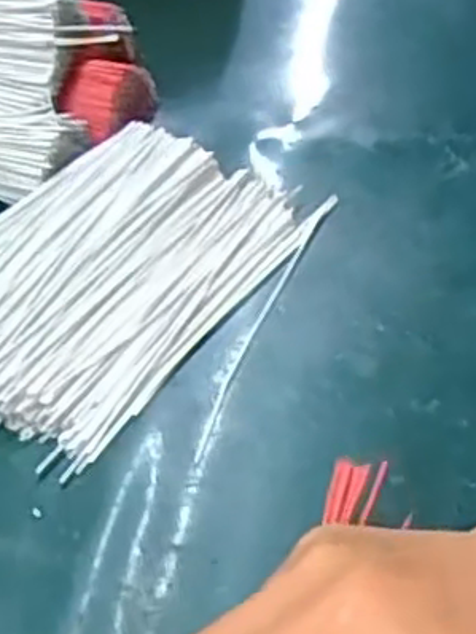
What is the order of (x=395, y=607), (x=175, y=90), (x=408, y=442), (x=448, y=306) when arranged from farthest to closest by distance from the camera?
(x=175, y=90), (x=448, y=306), (x=408, y=442), (x=395, y=607)

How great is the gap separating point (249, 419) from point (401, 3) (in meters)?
0.314

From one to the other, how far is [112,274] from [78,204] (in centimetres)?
3.8

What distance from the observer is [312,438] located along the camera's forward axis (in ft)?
1.145

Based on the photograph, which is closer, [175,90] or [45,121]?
[45,121]

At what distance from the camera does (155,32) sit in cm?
60.1

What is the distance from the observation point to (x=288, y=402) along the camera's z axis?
36.1 centimetres

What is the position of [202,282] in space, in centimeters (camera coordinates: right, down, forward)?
(-1.3, -1.3, 39.6)

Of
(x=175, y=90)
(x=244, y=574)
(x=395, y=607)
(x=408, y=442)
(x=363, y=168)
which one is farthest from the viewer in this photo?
(x=175, y=90)

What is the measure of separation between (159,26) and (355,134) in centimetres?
19.0

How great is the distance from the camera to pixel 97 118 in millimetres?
452

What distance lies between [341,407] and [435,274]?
0.264ft

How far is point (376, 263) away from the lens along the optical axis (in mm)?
411

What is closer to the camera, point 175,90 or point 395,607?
point 395,607

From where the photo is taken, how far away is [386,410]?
0.358 metres

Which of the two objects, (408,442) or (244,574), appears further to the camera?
(408,442)

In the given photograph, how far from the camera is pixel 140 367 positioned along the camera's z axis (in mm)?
368

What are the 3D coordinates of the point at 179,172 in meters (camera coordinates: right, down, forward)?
(-0.024, -0.060, 0.425)

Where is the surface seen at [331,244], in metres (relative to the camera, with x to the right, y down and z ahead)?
(0.039, -0.030, 0.417)

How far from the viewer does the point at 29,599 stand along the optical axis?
30.9 cm

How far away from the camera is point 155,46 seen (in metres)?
0.603

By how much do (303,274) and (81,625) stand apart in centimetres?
16.7

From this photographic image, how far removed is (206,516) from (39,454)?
64 millimetres
